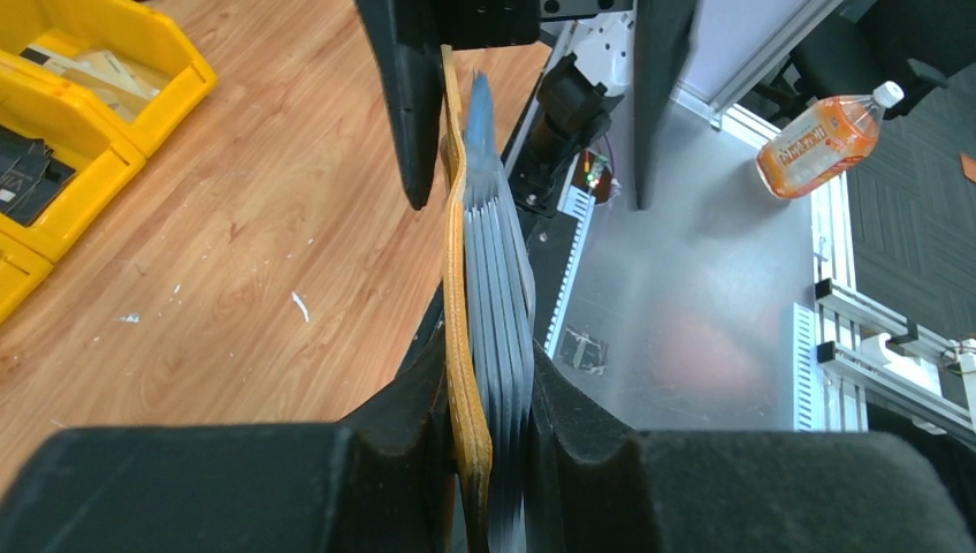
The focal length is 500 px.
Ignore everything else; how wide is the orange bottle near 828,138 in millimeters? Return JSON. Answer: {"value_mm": 104}
